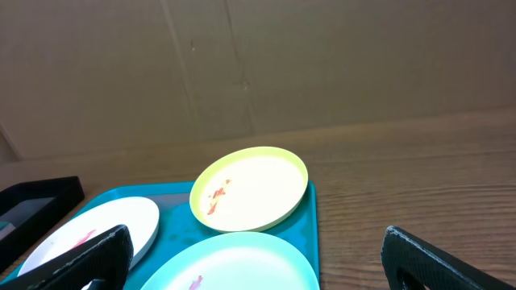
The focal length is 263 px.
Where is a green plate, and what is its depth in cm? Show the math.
Location: (251, 187)
Edges: (190, 190), (305, 188)
Apparent span = √((305 - 190)² + (190 - 188)²) = 115 px
True span ≈ 18.3 cm
Distance from the camera = focal length · true span / apparent span = 263 · 18.3 / 115 = 41.9 cm
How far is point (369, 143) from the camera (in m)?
0.503
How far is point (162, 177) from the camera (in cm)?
55.0
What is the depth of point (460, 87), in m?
0.527
